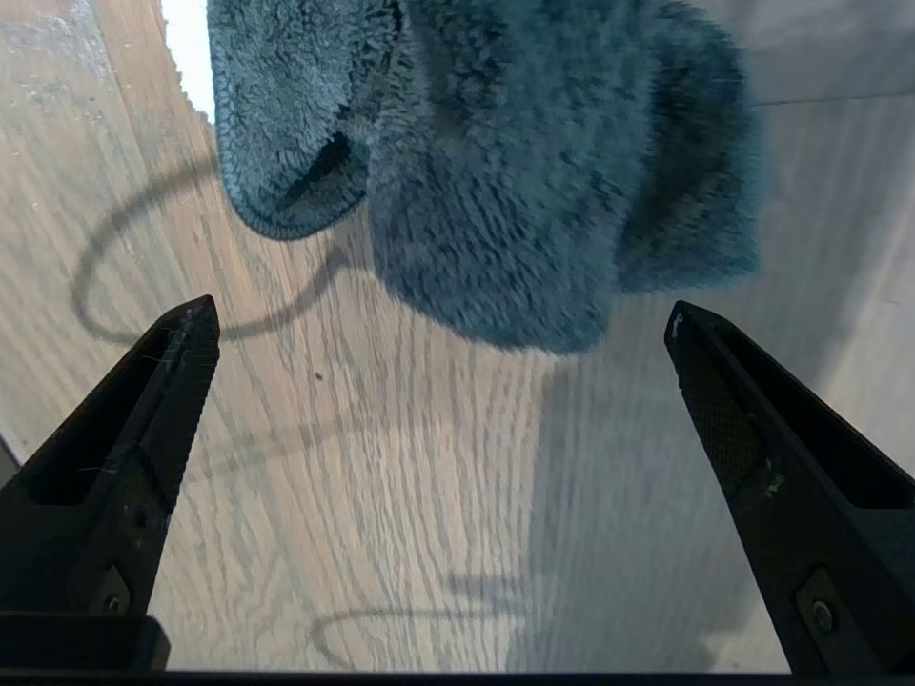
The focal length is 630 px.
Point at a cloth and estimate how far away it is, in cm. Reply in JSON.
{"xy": [506, 171], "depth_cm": 9.9}
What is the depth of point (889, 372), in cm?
19.6
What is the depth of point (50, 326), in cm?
23.5
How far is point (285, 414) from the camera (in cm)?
24.8
